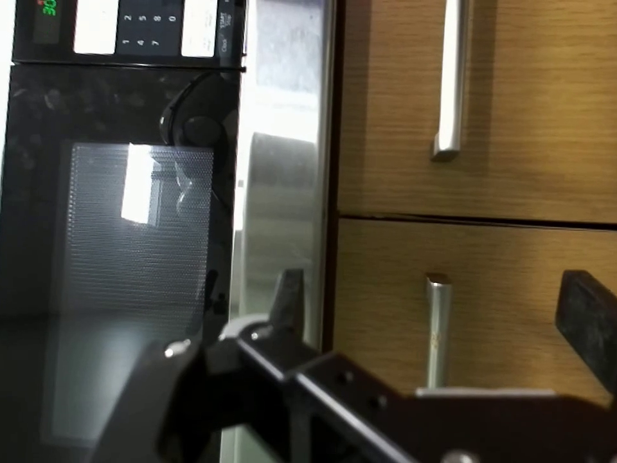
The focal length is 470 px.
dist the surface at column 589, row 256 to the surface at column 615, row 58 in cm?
about 9.9 centimeters
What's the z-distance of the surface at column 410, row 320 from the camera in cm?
about 23.2 centimeters
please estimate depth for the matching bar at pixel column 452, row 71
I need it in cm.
about 20.7 centimeters
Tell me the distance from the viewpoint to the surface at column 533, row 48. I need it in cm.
about 22.6 centimeters
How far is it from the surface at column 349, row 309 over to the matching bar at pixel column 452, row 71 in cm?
about 12.2 centimeters
